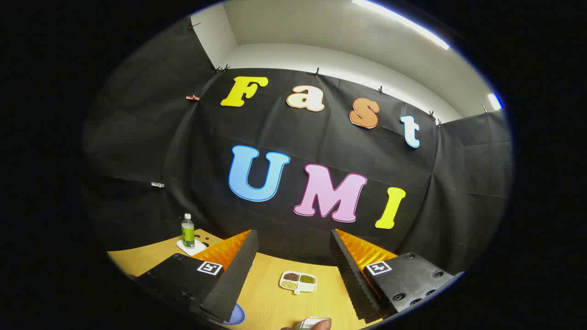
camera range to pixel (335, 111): 82.7 cm
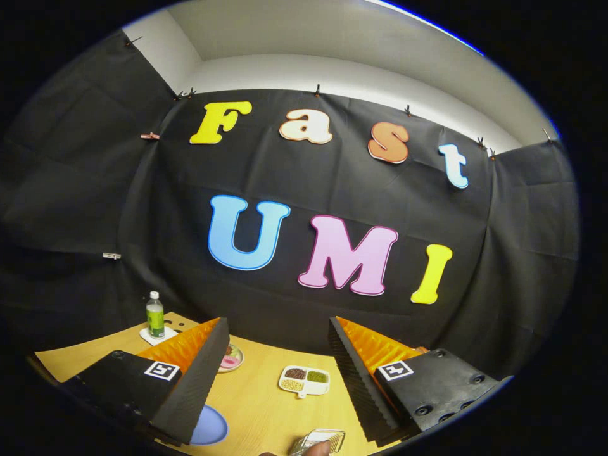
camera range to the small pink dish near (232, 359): 54.0 cm
